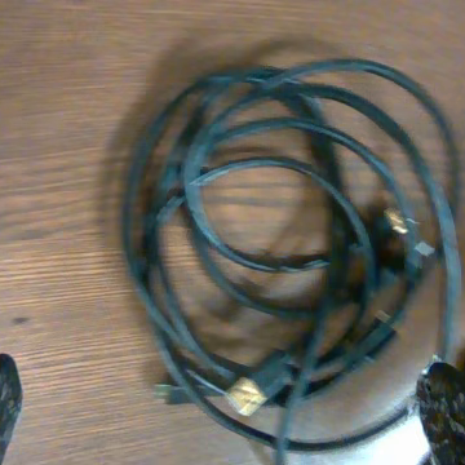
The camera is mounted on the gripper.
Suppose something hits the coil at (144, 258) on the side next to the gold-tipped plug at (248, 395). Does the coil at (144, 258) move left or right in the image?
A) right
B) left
B) left
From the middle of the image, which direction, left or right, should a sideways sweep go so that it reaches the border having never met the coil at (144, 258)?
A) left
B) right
B) right
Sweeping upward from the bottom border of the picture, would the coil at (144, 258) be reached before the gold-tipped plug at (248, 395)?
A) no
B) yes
A) no
